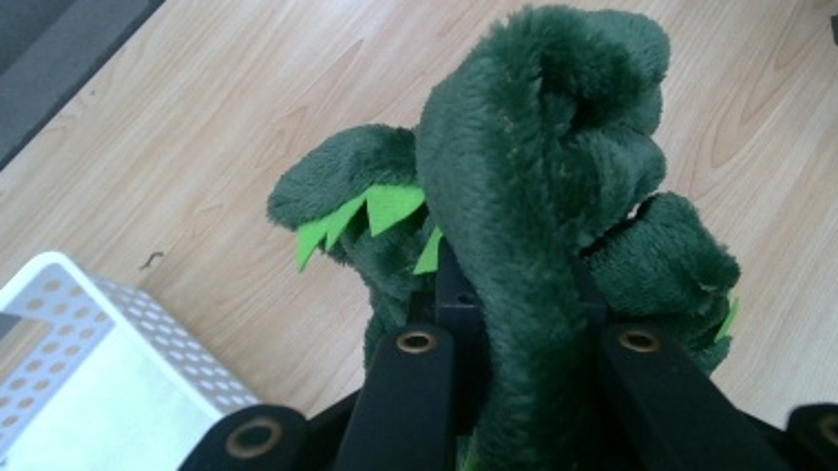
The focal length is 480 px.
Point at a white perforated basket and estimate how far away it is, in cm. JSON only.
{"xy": [105, 403], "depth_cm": 32.2}
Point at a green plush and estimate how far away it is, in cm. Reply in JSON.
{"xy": [498, 180], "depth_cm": 8.1}
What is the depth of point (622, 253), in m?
0.11
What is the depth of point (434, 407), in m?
0.06
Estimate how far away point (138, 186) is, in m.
0.37
